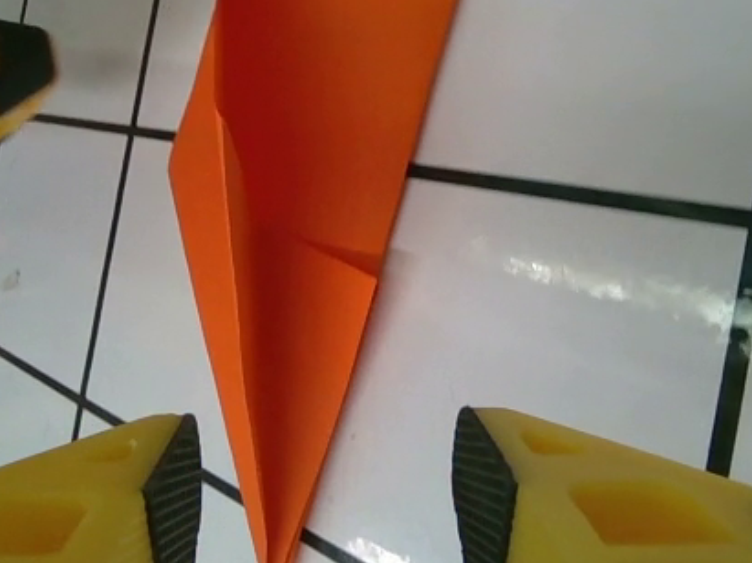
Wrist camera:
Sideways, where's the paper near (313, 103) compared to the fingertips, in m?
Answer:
Left 0.002 metres.
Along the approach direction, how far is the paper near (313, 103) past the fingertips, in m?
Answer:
0.118 metres.
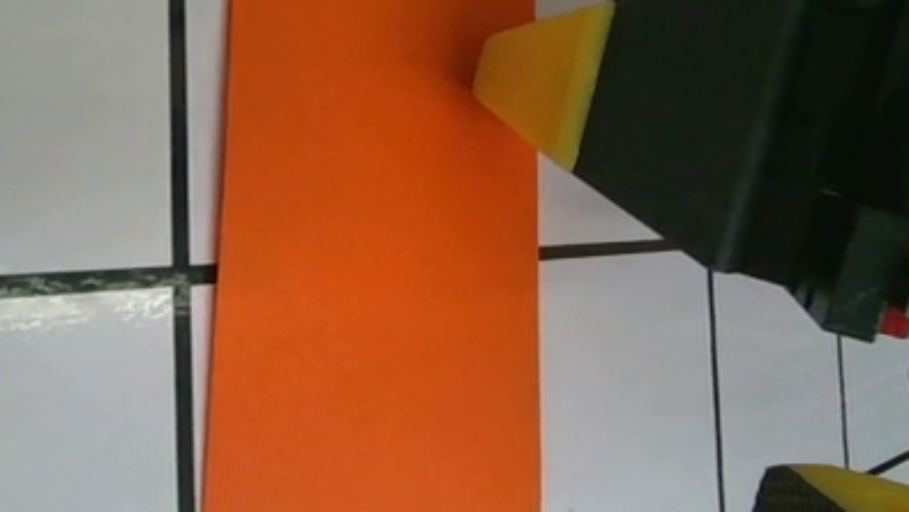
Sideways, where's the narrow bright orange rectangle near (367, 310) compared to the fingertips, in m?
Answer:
Right 0.004 metres.
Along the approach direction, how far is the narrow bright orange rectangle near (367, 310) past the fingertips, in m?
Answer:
0.101 metres.
